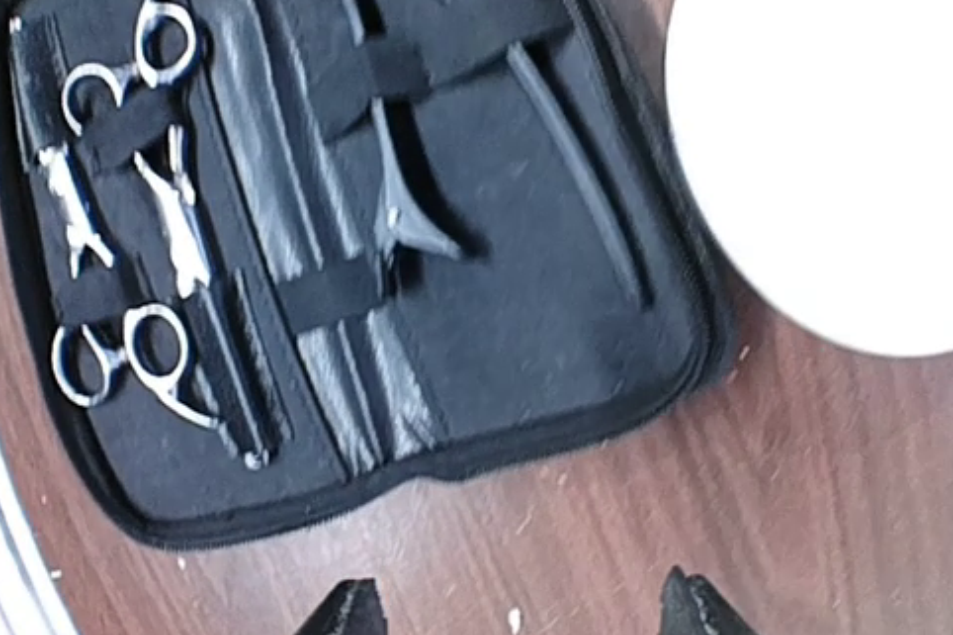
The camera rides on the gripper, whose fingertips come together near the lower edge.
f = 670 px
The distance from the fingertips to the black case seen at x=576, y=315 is 0.10 metres.
